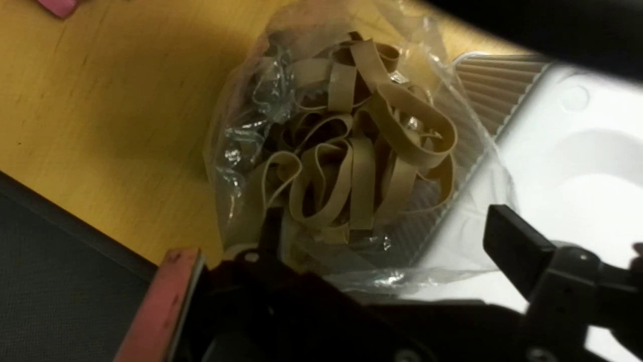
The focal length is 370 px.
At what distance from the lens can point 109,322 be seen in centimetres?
45.3

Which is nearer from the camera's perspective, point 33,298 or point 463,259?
point 463,259

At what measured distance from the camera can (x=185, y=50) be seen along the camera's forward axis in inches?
14.20

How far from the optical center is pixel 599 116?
0.189m

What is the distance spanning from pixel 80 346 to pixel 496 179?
521mm

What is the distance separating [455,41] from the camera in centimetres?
33.2

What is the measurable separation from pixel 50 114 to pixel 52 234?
143 millimetres

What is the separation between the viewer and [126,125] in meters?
0.388

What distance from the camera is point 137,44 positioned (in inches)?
14.33

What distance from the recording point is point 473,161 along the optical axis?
202mm

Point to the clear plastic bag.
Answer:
(232,176)

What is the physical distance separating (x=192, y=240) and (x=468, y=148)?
1.061ft

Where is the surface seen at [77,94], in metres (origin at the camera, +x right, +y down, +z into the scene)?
(-0.254, -0.091, 0.384)

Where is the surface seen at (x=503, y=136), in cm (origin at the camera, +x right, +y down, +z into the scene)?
(9.6, -2.4, 19.5)

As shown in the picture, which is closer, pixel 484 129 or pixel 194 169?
pixel 484 129

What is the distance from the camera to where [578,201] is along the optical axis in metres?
0.207

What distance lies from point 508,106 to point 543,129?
0.070ft

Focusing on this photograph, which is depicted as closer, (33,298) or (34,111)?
(34,111)
